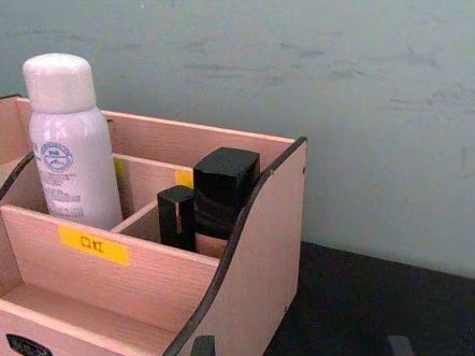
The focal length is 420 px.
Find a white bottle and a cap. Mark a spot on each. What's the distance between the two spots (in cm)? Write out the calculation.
White bottle: at (70, 133), depth ≈ 24.2 cm
Cap: at (60, 86), depth ≈ 23.2 cm
Gap across the image ≈ 2.4 cm
Depth gap = 24.2 - 23.2 = 1.0 cm
Total distance = √(gap across the image² + depth gap²) = √(2.4² + 1.0²) = 2.6 cm
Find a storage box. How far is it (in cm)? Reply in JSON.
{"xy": [76, 312], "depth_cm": 27.0}
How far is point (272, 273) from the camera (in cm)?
28.5
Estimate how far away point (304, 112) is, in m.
0.39
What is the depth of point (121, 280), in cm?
25.0
